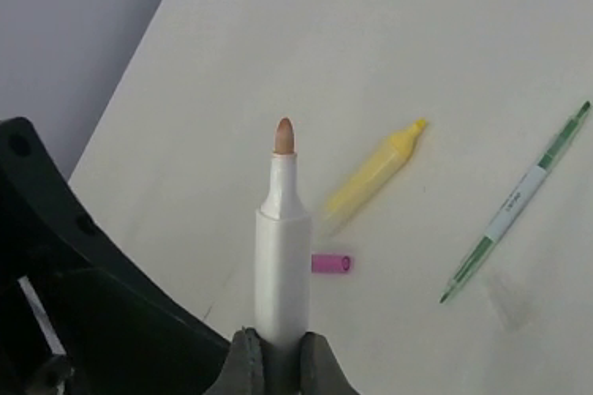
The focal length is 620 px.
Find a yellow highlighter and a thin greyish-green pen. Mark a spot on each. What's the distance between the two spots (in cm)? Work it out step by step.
Yellow highlighter: pixel (397, 147), depth ≈ 40.2 cm
Thin greyish-green pen: pixel (536, 174), depth ≈ 34.6 cm
Difference in the image plane ≈ 7.4 cm
Depth difference = 40.2 - 34.6 = 5.6 cm
Total distance = sqrt(difference in the image plane^2 + depth difference^2) = sqrt(7.4^2 + 5.6^2) = 9.3 cm
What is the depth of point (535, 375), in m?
0.322
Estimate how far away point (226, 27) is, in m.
0.565
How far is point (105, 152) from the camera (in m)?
0.630
